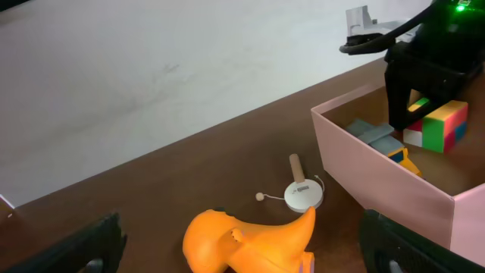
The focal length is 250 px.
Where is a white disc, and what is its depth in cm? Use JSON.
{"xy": [304, 192], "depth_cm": 32.4}
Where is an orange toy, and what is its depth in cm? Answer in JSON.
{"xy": [226, 242], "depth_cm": 23.6}
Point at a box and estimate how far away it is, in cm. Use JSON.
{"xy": [435, 205], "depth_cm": 17.5}
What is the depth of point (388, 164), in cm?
20.4
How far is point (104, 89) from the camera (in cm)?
55.2
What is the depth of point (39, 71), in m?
0.514
